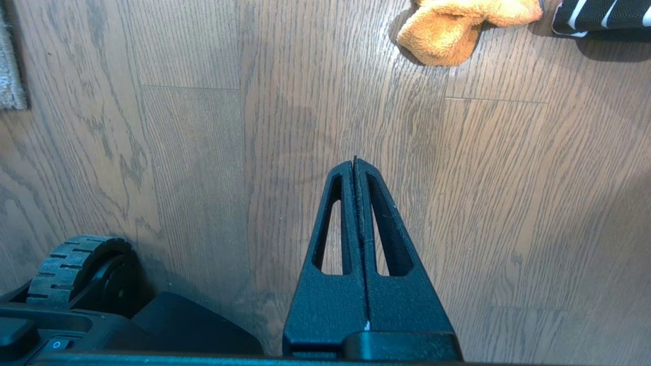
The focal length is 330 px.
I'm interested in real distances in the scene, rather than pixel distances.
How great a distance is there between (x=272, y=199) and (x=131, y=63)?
0.787ft

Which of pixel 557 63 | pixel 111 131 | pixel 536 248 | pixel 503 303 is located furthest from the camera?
pixel 503 303

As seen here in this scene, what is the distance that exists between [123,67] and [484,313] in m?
0.611

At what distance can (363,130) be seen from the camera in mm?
408

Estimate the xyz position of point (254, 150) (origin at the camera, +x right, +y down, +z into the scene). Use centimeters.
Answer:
(-9.5, -4.4, 42.6)

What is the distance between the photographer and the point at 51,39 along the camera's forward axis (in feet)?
1.282

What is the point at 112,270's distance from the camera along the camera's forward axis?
42.7 cm

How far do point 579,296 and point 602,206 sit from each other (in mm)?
151

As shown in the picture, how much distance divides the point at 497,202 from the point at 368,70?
24.5cm

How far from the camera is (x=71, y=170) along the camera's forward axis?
1.481 feet

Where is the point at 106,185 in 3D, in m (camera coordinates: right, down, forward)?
(-0.310, 0.002, 0.457)

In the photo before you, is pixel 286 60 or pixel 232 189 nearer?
pixel 286 60

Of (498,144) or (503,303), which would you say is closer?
(498,144)

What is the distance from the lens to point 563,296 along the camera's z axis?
0.494 meters

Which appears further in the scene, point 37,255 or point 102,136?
point 37,255

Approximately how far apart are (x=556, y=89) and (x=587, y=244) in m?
0.235

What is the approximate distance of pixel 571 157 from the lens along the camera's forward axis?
41.5cm

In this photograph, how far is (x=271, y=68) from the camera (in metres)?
0.390

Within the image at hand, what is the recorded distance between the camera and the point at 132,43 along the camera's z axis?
388 mm

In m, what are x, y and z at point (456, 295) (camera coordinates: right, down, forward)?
(0.195, 0.167, 0.491)

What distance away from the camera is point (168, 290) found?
1.693 feet

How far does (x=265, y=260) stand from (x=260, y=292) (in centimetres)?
6.0

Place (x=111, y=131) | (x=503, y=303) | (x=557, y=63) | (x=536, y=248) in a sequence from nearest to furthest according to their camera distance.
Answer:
(x=557, y=63)
(x=111, y=131)
(x=536, y=248)
(x=503, y=303)
